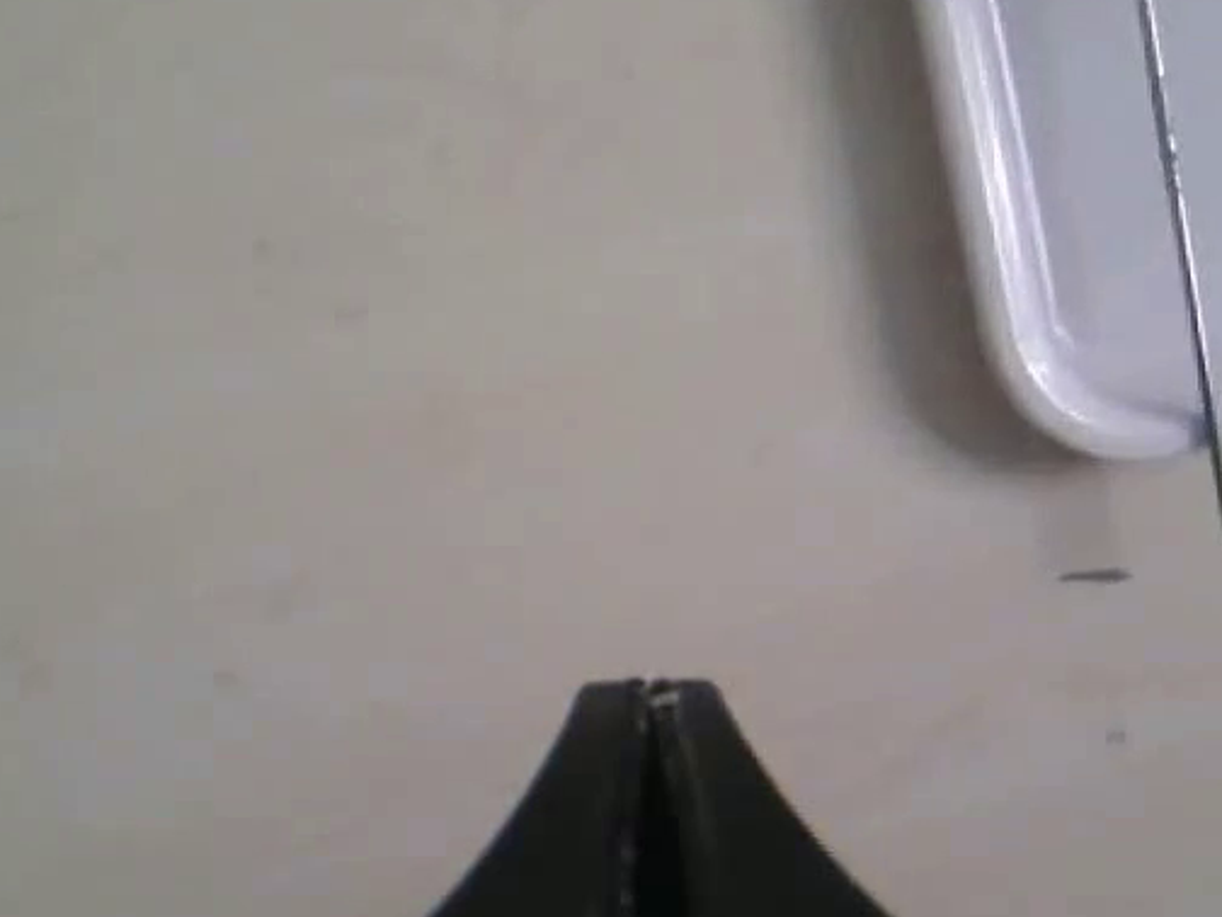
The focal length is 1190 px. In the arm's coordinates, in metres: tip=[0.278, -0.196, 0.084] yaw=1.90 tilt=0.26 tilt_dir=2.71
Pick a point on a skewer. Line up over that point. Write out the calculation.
Skewer: at (1177, 190)
Going straight down, the gripper lands at: (547, 539)
Gap right in the picture ≈ 0.117 m
Gap up in the picture ≈ 0.061 m
Picture right, in the arm's axes = (cos(yaw), sin(yaw)) = (cos(1.90), sin(1.90)) = (-0.323, 0.946)
Picture up, in the arm's axes = (-sin(yaw), cos(yaw)) = (-0.946, -0.323)
Move = gap right * picture right + gap up * picture up = 0.117 * (-0.323, 0.946) + 0.061 * (-0.946, -0.323) = (-0.095, 0.091) m
New position = tip + move = (0.278, -0.196) + (-0.095, 0.091) = (0.183, -0.105) m
Distance to move = sqrt((-0.095)^2 + 0.091^2) = 0.132 m
Lined up before moving (within 0.02 m)? 0.132 >= 0.02, so no
